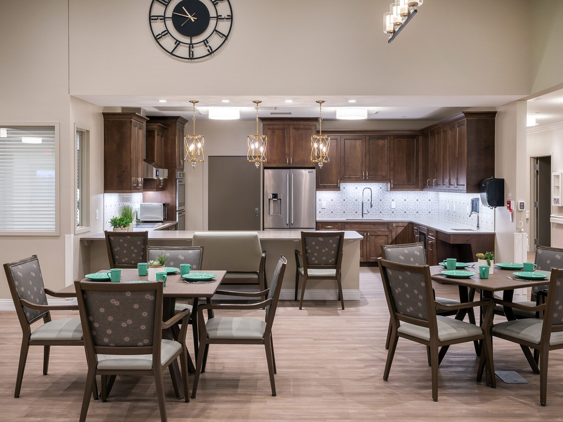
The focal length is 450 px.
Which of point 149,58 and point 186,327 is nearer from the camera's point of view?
point 186,327

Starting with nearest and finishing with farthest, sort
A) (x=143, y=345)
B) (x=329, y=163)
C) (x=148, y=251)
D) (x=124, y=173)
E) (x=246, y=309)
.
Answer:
(x=143, y=345) < (x=246, y=309) < (x=148, y=251) < (x=124, y=173) < (x=329, y=163)

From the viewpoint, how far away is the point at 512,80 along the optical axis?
5.04 m

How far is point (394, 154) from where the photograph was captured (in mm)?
8264

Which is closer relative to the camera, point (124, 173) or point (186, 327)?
point (186, 327)

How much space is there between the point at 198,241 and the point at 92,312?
2.73m

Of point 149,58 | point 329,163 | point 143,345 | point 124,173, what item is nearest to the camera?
point 143,345

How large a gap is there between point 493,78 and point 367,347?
334cm

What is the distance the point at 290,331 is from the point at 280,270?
160 cm

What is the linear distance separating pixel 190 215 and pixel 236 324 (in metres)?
5.70

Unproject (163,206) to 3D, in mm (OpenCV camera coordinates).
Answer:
(-1930, -69, 7317)

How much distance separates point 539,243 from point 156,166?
7.88 m

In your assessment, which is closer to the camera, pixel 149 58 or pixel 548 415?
pixel 548 415

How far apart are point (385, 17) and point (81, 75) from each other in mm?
3598

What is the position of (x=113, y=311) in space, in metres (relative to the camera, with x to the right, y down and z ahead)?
(-0.89, 0.53, 2.37)

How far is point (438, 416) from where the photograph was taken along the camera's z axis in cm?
271

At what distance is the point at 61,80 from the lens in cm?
503

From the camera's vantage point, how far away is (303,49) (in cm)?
501

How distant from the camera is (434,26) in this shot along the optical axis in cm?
500

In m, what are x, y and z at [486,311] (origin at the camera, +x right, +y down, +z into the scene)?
(1.46, 0.72, 3.19)

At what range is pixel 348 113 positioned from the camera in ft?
19.4

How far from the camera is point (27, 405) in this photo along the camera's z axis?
2.87m

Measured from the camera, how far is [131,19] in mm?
4991
